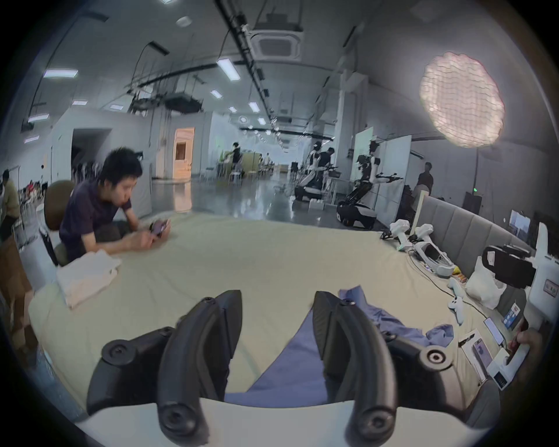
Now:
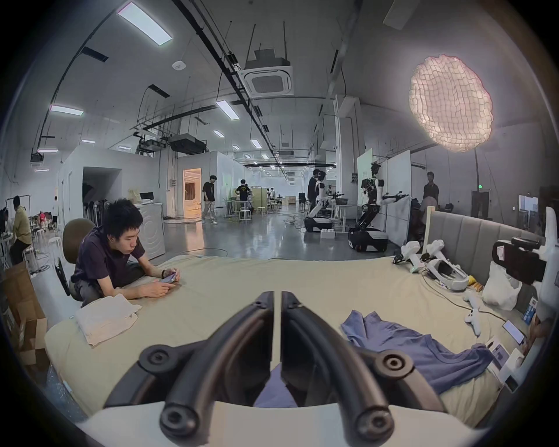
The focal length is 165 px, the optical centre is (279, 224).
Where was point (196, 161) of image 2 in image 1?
[190, 120]
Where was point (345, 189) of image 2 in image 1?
[339, 163]
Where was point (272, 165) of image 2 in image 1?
[268, 131]
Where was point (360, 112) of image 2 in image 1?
[366, 90]
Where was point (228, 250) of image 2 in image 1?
[215, 212]
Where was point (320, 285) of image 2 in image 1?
[308, 248]
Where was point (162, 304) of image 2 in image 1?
[146, 260]
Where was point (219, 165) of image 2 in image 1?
[213, 126]
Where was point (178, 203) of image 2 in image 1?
[167, 163]
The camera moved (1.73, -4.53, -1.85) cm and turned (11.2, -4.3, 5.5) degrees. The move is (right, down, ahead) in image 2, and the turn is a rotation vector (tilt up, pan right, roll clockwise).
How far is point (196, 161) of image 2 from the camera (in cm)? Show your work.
Match in image 1: (190, 120)
Lens distortion: too large to triangulate
Estimated depth ≈ 633.9 cm
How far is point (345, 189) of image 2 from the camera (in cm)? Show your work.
Match in image 1: (339, 163)
Lens distortion: small
With the camera's turn undone = (339, 163) rotated by (-11.2, 4.3, -5.5) degrees = (345, 191)
Shift in y = 191 - 189 = 2 px, too small to triangulate
Estimated depth ≈ 551.6 cm
